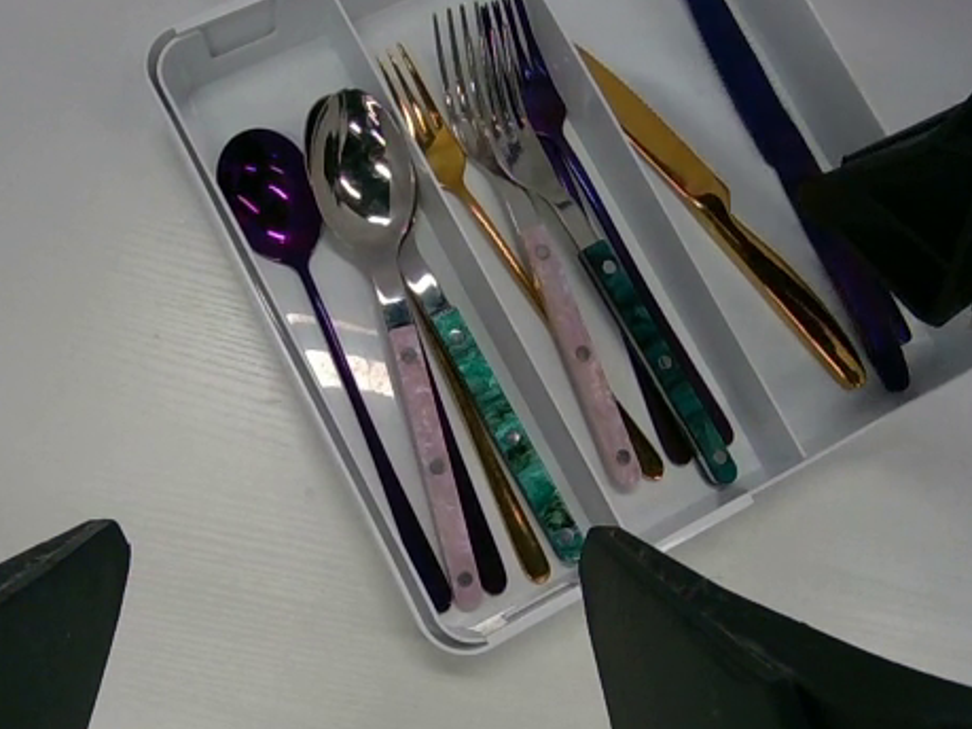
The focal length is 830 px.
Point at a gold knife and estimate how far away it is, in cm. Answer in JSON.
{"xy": [704, 191], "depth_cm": 36.4}
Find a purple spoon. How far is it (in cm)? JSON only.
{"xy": [261, 168], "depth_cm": 33.0}
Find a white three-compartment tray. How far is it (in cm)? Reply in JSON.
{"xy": [253, 64], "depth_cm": 35.7}
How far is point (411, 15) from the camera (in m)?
0.36
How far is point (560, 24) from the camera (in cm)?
34.3
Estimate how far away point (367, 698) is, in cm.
33.1
